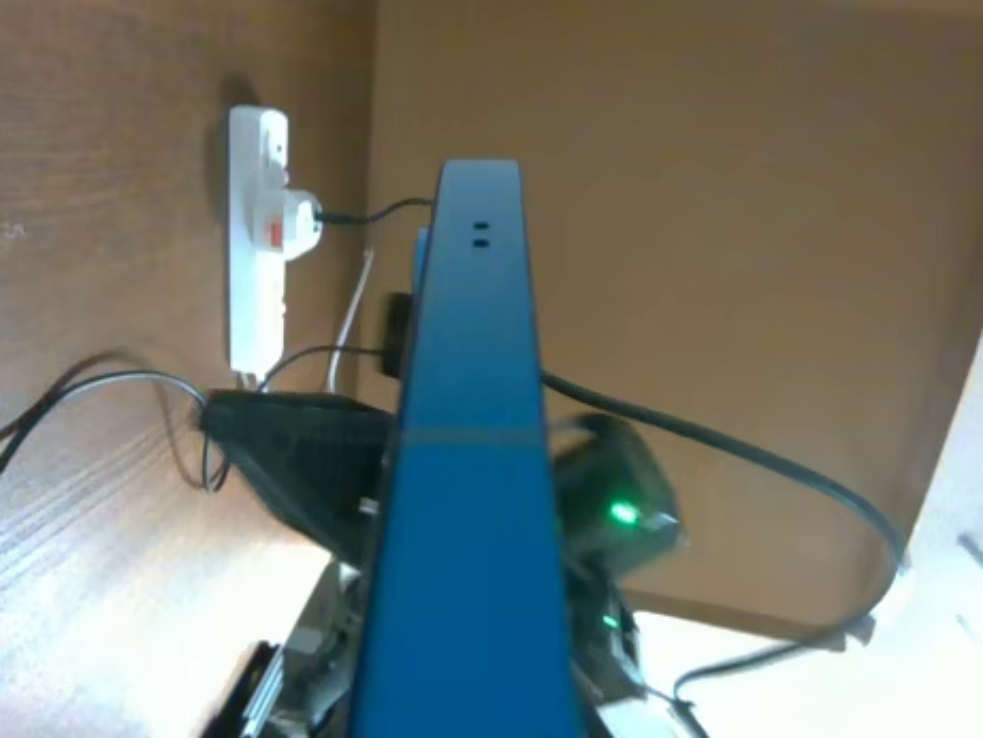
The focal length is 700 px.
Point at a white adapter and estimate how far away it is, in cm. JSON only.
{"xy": [276, 227], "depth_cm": 50.9}
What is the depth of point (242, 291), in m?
0.545
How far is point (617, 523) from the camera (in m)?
0.337
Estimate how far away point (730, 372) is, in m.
0.913
